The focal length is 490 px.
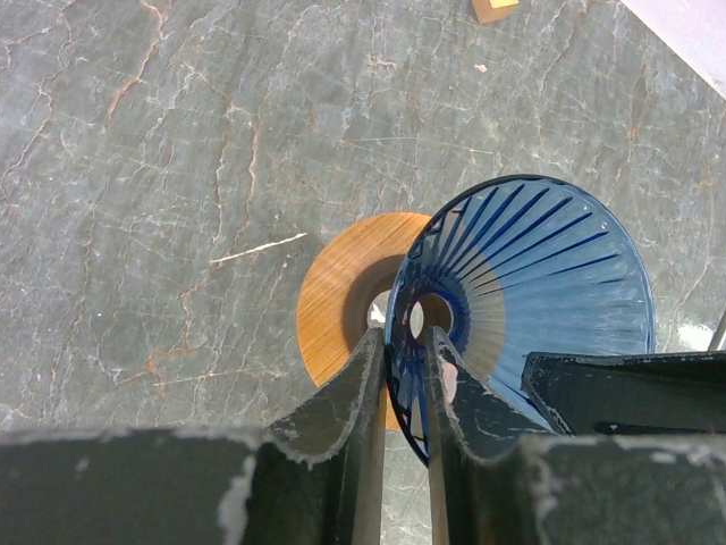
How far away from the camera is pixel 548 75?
1.353ft

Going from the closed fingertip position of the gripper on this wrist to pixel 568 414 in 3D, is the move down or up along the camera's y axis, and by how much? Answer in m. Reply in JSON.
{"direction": "down", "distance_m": 0.028}

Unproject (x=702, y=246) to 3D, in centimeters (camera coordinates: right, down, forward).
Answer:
(32.5, -2.5, 43.8)

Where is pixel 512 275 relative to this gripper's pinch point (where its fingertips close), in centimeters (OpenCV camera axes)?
(4.7, -1.8, 4.4)

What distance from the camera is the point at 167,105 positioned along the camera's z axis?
350mm

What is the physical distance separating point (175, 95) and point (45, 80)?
76mm

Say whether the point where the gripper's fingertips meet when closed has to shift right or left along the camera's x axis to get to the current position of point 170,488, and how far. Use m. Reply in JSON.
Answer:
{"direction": "left", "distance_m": 0.025}

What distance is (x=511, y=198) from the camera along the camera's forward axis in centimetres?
16.8

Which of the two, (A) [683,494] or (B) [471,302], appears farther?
(B) [471,302]

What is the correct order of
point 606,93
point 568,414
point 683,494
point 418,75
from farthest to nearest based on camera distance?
point 606,93
point 418,75
point 568,414
point 683,494

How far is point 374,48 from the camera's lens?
38.1 centimetres

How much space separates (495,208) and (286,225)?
0.217m

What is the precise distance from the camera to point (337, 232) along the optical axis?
14.51 inches

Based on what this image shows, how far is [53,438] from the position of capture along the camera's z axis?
0.036 meters

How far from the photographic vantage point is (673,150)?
0.436 m

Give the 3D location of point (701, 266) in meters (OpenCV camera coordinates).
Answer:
(0.323, -0.006, 0.436)

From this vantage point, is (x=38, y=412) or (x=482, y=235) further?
(x=38, y=412)

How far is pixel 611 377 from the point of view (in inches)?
6.01

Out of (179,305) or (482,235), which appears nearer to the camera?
(482,235)

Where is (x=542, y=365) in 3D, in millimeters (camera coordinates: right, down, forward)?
(65, 33, 170)

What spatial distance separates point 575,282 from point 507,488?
0.170 m

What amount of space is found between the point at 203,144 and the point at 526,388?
281mm

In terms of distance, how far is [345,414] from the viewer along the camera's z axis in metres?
0.081

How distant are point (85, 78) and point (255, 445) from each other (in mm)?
379

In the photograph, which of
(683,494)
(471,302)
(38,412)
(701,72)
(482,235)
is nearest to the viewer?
(683,494)

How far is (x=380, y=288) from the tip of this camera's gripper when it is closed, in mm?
77

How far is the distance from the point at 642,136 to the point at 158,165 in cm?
40.8
